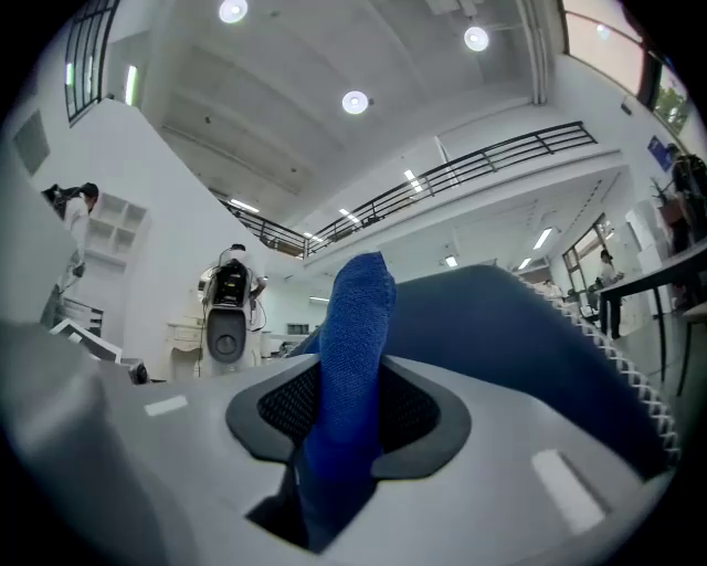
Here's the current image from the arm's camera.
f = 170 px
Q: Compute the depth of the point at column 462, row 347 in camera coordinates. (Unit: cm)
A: Around 11.5cm.
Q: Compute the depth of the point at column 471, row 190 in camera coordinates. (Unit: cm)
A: Around 212.6cm.
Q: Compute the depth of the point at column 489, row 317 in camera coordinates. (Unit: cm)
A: Around 11.3cm.
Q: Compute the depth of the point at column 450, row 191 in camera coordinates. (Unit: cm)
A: Around 234.8cm.
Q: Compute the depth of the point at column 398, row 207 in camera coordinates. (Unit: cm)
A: Around 340.1cm.
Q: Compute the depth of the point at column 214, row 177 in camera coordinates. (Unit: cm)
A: Around 449.8cm.
